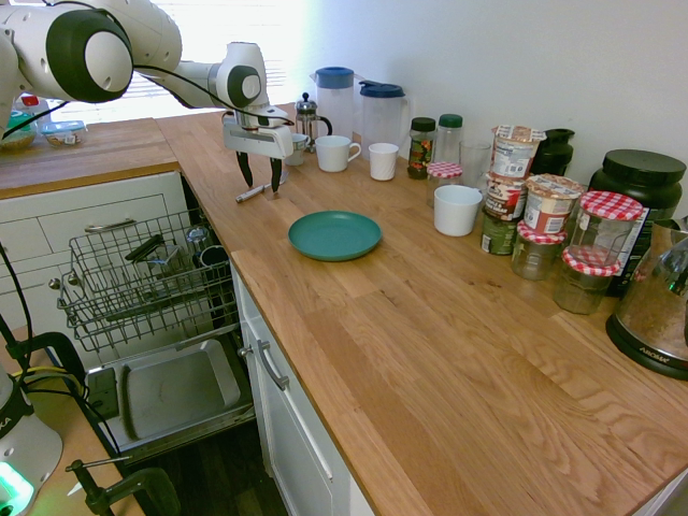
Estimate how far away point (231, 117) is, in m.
1.04
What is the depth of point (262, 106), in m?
0.97
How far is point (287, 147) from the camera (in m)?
1.00
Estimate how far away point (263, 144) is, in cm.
101.2
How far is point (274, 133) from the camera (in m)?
0.97
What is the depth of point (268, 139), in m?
1.00
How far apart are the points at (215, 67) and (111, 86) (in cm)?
38.4
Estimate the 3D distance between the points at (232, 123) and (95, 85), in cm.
54.9
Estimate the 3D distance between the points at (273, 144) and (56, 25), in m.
0.55
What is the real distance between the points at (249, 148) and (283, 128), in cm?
11.6
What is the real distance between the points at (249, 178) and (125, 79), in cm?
58.7
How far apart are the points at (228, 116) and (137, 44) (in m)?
0.45
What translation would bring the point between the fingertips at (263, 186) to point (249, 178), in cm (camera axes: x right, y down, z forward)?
-3.8, -2.1, 0.4
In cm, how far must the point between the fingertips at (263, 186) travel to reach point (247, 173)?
5.4
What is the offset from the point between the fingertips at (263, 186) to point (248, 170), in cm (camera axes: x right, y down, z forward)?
-3.8, -4.2, -0.8
